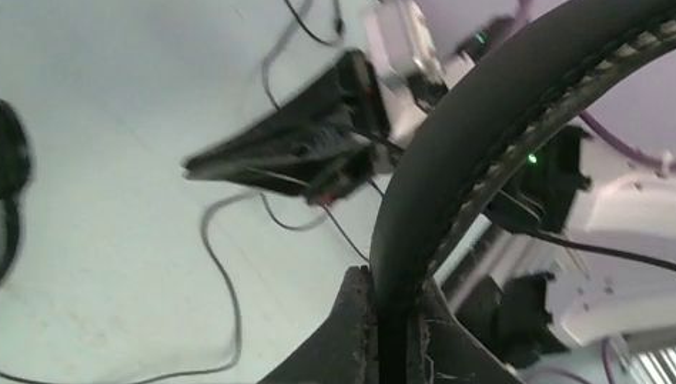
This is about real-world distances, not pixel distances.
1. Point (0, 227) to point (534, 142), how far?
48.0 cm
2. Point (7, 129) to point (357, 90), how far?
25.8 cm
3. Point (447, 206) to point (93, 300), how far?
46.1 cm
